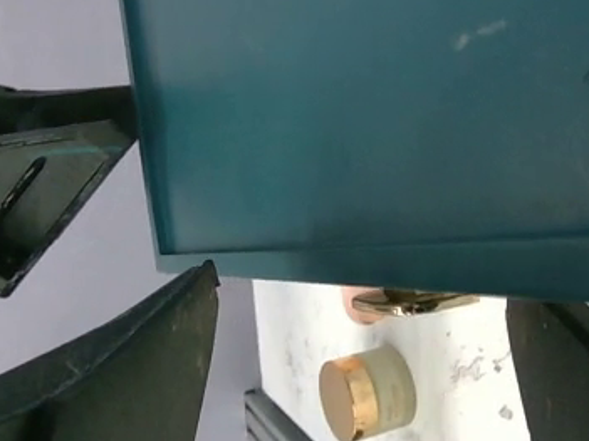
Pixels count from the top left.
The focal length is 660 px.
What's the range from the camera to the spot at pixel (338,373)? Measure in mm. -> Approx. 441 mm
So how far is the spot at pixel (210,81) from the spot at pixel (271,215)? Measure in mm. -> Approx. 57 mm
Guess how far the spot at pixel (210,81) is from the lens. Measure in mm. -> Approx. 207 mm
